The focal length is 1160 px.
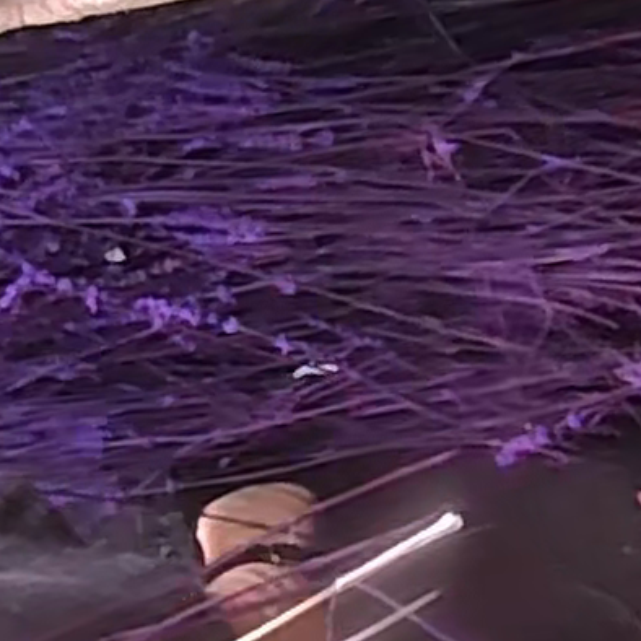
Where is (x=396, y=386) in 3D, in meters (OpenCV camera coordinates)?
(0.042, 0.036, 0.661)

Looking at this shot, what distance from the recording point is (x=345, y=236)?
2.075 ft

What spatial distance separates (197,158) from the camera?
591 millimetres

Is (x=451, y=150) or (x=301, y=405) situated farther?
(x=301, y=405)

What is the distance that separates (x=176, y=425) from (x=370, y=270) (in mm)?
150

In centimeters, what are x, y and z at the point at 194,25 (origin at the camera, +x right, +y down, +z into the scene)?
(-6.7, -15.6, 59.9)

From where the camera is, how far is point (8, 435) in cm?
69.1

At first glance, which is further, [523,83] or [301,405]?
[301,405]

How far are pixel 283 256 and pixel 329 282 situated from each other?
2.9cm

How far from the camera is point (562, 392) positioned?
687 mm

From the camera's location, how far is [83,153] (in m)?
0.585

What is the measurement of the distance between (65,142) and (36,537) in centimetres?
19.6

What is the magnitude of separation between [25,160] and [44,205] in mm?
32

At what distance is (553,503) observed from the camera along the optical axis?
74.9cm

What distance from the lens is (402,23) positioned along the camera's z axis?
23.49 inches

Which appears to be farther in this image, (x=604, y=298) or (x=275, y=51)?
(x=604, y=298)

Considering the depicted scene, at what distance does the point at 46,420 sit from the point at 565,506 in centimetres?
32.7

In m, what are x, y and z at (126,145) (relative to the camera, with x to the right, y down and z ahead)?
(-0.100, -0.090, 0.588)

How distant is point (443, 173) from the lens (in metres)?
0.606

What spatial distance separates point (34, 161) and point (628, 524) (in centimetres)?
43.7

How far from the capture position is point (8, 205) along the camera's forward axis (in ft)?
1.861
